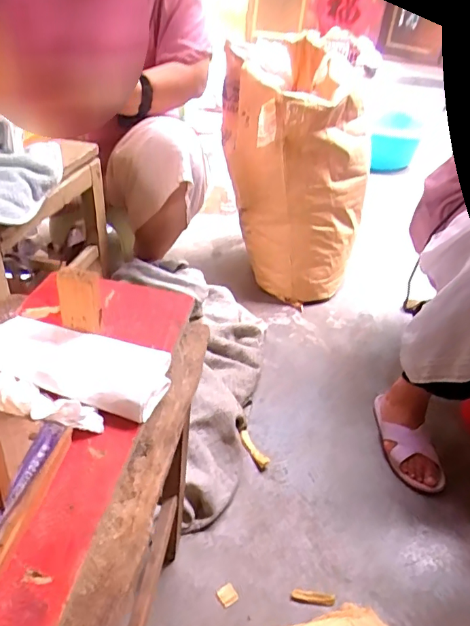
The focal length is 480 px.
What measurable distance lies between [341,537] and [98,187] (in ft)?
2.449

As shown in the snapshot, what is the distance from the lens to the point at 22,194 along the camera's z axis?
2.288 ft

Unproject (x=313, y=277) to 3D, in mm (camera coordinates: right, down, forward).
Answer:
(206, -94, 1260)

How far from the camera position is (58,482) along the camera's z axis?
34.4 centimetres

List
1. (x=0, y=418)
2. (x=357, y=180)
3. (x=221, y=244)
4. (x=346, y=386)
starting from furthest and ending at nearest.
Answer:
1. (x=221, y=244)
2. (x=357, y=180)
3. (x=346, y=386)
4. (x=0, y=418)

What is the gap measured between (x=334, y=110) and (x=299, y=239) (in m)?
0.312

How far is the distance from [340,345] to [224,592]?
64.3 cm

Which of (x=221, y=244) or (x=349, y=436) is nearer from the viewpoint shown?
(x=349, y=436)

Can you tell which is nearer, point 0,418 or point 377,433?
point 0,418

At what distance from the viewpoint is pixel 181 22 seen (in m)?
0.981

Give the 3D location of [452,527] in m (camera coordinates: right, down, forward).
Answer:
(0.372, 0.367, 0.823)

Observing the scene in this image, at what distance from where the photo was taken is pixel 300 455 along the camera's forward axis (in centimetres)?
90.7

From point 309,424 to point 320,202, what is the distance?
54.7 cm

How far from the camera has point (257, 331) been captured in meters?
1.099

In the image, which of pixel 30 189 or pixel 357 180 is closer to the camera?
pixel 30 189

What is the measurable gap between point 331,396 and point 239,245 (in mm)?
632

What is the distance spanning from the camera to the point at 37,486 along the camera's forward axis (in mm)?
319

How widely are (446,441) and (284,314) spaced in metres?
0.486

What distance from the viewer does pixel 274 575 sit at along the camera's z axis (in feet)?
2.401

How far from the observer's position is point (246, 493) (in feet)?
2.751

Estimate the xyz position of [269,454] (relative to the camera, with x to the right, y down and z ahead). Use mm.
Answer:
(65, 268, 908)

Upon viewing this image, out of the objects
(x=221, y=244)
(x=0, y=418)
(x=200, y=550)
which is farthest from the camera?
(x=221, y=244)

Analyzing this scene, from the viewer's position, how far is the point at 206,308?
1.114 meters
